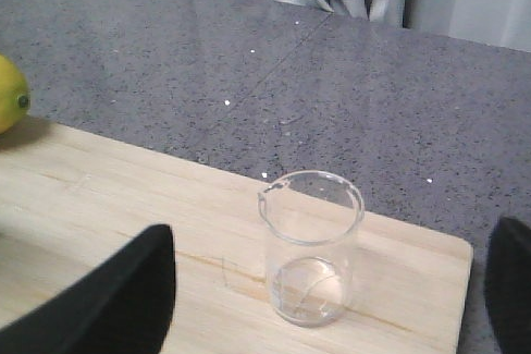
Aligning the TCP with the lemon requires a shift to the left.
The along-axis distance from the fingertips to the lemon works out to 23 centimeters.
